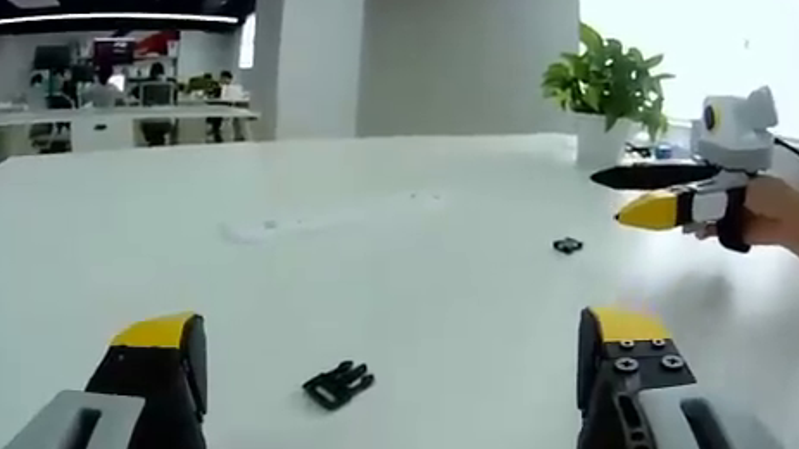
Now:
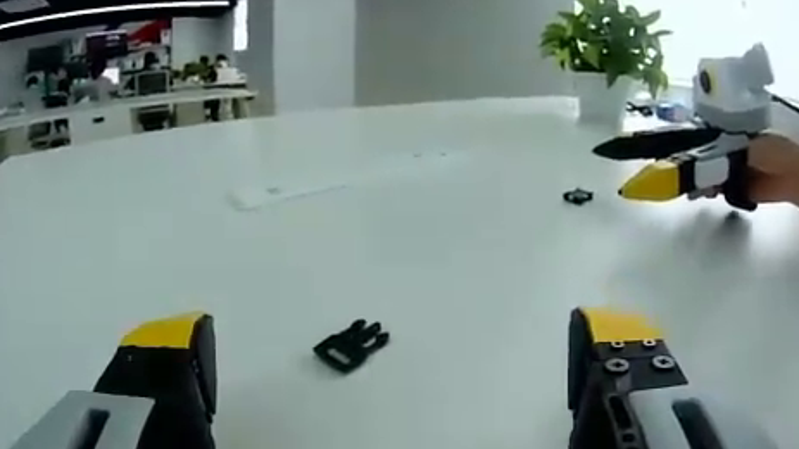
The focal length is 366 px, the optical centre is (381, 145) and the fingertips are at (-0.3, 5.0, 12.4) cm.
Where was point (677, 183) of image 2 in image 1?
[674, 214]
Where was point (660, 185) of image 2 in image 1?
[657, 214]
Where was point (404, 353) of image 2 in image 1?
[389, 393]
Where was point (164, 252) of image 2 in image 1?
[160, 278]
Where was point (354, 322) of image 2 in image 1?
[342, 362]
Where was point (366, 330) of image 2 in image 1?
[353, 371]
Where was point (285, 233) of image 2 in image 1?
[279, 269]
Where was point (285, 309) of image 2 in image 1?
[277, 345]
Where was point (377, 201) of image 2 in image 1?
[370, 241]
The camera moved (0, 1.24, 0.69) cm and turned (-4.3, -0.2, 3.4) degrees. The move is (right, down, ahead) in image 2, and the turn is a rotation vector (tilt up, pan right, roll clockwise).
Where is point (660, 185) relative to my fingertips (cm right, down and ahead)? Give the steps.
In image 1: (657, 214)
Lens distortion: too large to triangulate
Estimated depth ≈ 21.0 cm
Right of the camera ≈ 20.5 cm
Down from the camera ≈ 3.0 cm
Offset = (right, down, depth) − fingertips = (20.5, 3.0, 21.0) − (-0.3, 5.0, 12.4) = (20.8, -2.0, 8.6) cm
Between the fingers? no
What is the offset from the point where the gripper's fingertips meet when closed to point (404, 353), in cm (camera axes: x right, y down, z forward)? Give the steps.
In image 1: (389, 393)
Lens distortion: too large to triangulate
Estimated depth ≈ 13.3 cm
Right of the camera ≈ 1.0 cm
Down from the camera ≈ 8.5 cm
Offset = (right, down, depth) − fingertips = (1.0, 8.5, 13.3) − (-0.3, 5.0, 12.4) = (1.3, 3.5, 0.9) cm
Between the fingers? no
